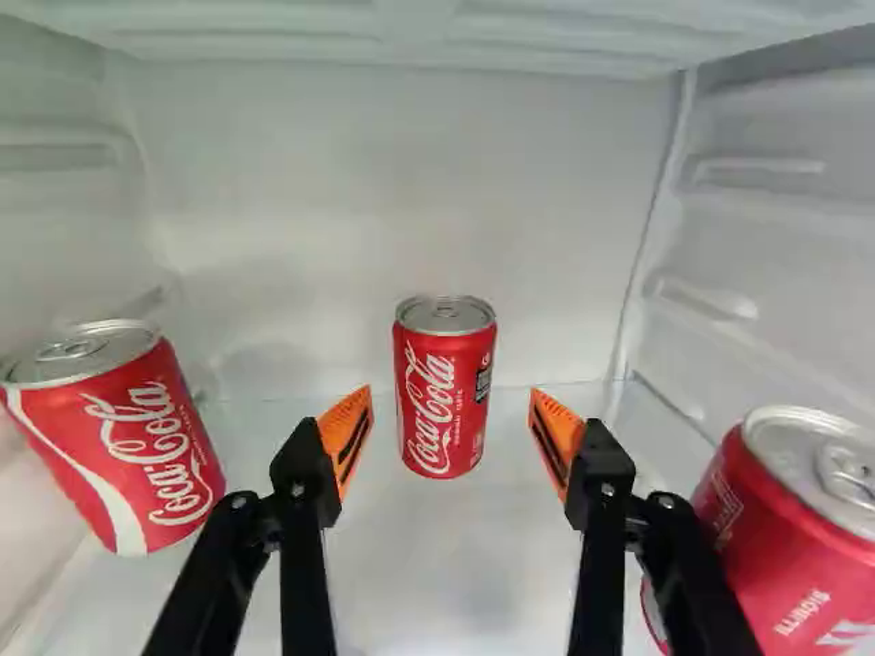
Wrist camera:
**Question:** would the upright red metal can seen at 443,388 be more than 2.2 centimeters across
Reply YES or NO.
**Answer:** YES

**Question:** Looking at this picture, how long is the upright red metal can seen at 443,388? No need to be exact.
**Answer:** 11 centimeters

